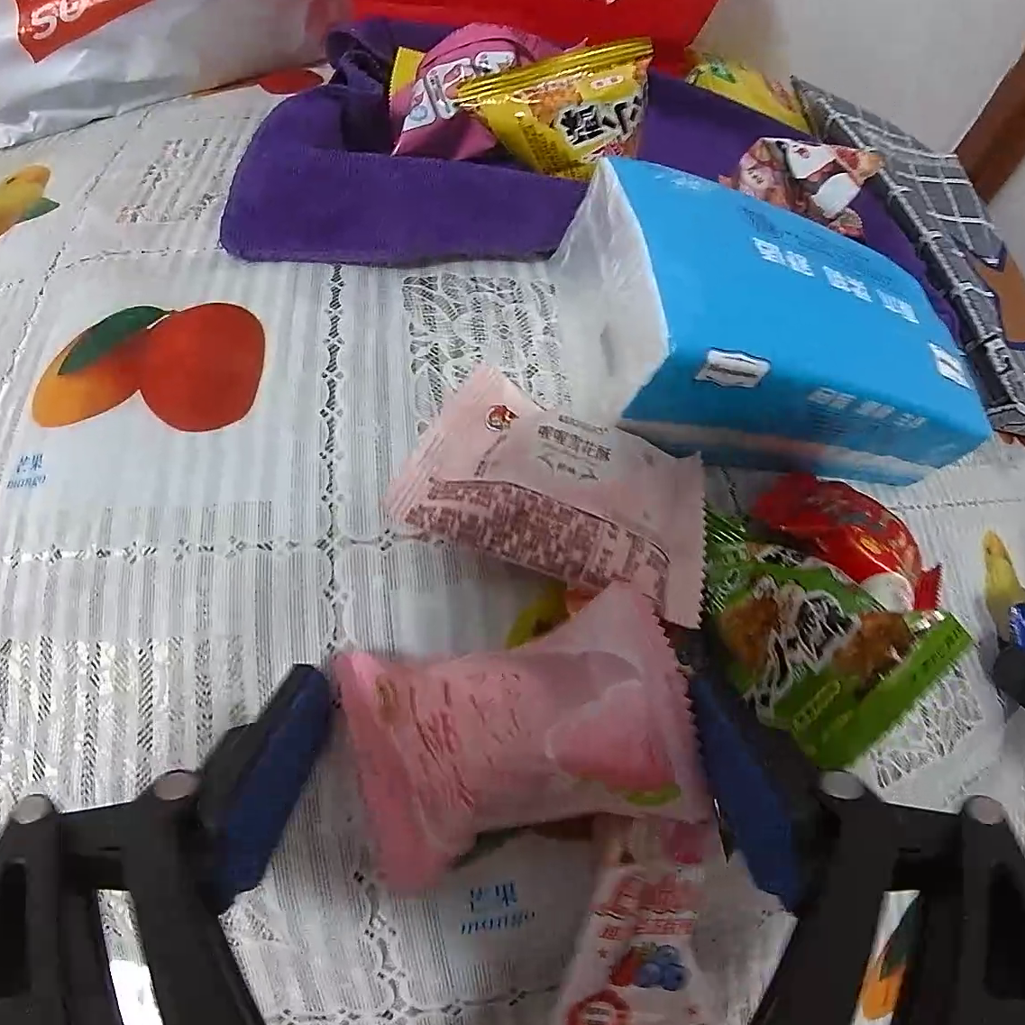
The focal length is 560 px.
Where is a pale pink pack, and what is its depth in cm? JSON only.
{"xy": [543, 496], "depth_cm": 13.2}
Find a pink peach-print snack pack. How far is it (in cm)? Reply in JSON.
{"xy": [480, 757], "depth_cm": 9.6}
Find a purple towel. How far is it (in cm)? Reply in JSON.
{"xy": [354, 189], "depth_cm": 15.1}
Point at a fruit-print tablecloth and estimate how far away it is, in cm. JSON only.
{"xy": [68, 585], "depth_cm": 11.1}
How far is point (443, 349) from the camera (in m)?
0.17
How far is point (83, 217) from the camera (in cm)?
15.8
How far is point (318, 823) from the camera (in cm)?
10.4
